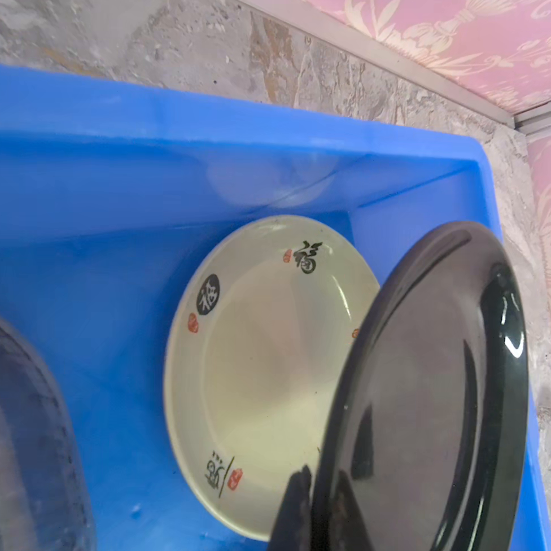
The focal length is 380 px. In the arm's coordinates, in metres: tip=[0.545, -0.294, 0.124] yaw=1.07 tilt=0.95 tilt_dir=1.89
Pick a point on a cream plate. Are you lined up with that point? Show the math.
Cream plate: pixel (278, 297)
Going straight down, the gripper lands at: (177, 437)
Error right in the picture ≈ 0.058 m
Error up in the picture ≈ 0.057 m
Picture right, in the arm's axes = (cos(yaw), sin(yaw)) = (cos(1.07), sin(1.07)) = (0.480, 0.877)
Picture up, in the arm's axes = (-sin(yaw), cos(yaw)) = (-0.877, 0.480)
Move = error right * picture right + error up * picture up = 0.058 * (0.480, 0.877) + 0.057 * (-0.877, 0.480) = (-0.022, 0.078) m
Target = tip + move = (0.545, -0.294) + (-0.022, 0.078) = (0.523, -0.216) m
Distance to move = sqrt((-0.022)^2 + 0.078^2) = 0.081 m
Lined up (within 0.02 m)? 0.081 >= 0.02, so no
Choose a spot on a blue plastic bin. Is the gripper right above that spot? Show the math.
Blue plastic bin: pixel (158, 160)
Going straight down, the gripper lands at: (177, 437)
Error right in the picture ≈ -0.037 m
Error up in the picture ≈ 0.076 m
Picture right, in the arm's axes = (cos(yaw), sin(yaw)) = (cos(1.07), sin(1.07)) = (0.480, 0.877)
Picture up, in the arm's axes = (-sin(yaw), cos(yaw)) = (-0.877, 0.480)
Move = error right * picture right + error up * picture up = -0.037 * (0.480, 0.877) + 0.076 * (-0.877, 0.480) = (-0.084, 0.004) m
Target = tip + move = (0.545, -0.294) + (-0.084, 0.004) = (0.461, -0.290) m
Distance to move = sqrt((-0.084)^2 + 0.004^2) = 0.084 m
Lined up (within 0.02 m)? 0.084 >= 0.02, so no
